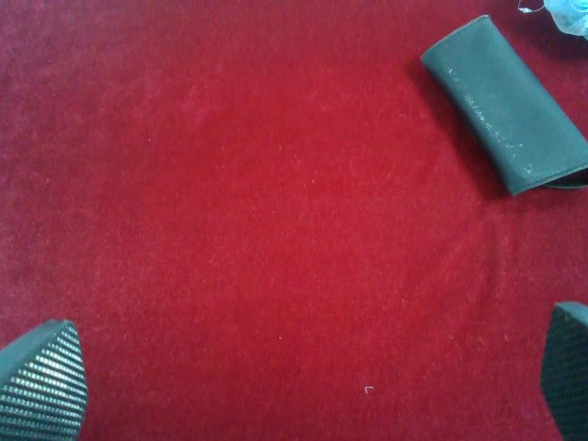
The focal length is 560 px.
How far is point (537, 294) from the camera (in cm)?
39.2
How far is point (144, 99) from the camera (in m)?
0.495
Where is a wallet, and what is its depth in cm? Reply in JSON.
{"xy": [505, 104], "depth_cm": 44.5}
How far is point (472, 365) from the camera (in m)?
0.365
